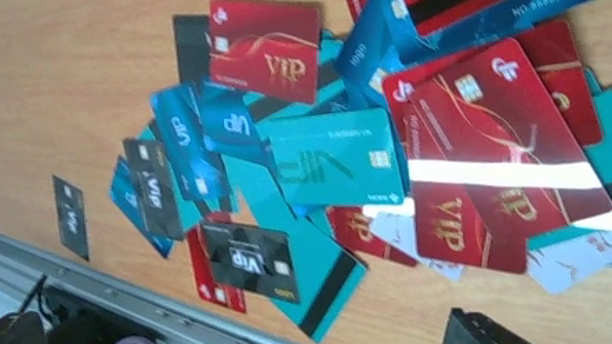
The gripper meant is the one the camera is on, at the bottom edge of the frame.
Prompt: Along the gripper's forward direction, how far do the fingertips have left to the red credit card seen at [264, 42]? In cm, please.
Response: about 24.9 cm

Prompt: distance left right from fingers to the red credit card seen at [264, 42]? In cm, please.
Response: right: 1.1 cm

